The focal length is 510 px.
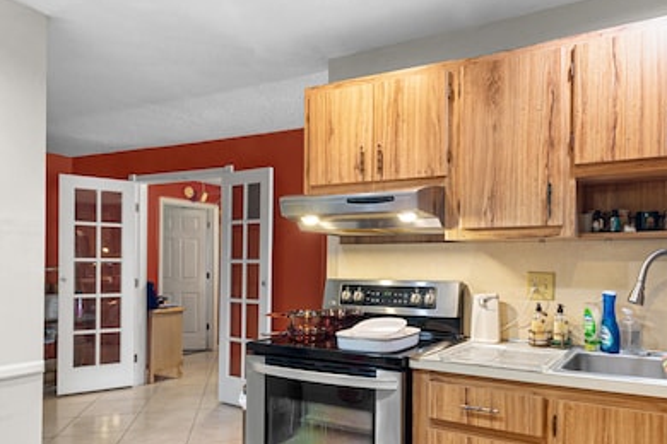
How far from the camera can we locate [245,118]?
4.49 metres

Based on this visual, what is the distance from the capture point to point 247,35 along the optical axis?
9.46 feet

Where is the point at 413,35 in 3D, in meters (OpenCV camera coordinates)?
(0.43, -0.96, 2.73)

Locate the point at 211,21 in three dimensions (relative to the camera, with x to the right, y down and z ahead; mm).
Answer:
(-576, -975, 2764)

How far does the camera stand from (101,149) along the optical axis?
594 centimetres

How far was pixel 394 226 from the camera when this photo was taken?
96.7 inches

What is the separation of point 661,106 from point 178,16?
2.22 metres

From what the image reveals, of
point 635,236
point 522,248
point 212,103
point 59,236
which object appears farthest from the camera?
point 59,236

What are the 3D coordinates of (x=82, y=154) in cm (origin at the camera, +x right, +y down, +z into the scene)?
(-269, -70, 623)

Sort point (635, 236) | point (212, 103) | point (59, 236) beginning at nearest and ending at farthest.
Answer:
1. point (635, 236)
2. point (212, 103)
3. point (59, 236)

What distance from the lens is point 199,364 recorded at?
6.36 m

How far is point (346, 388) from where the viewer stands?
1991 mm

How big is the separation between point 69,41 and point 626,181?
9.74 ft

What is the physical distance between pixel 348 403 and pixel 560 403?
817 mm

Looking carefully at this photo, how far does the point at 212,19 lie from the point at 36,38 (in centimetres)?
82

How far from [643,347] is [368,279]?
4.58 feet

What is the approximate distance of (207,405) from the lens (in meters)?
4.59

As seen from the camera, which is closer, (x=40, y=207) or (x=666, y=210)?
(x=666, y=210)

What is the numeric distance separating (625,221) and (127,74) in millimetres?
3110

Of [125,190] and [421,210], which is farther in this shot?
[125,190]

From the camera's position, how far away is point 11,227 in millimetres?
2566

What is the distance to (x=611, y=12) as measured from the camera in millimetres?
2199

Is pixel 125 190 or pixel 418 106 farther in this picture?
pixel 125 190
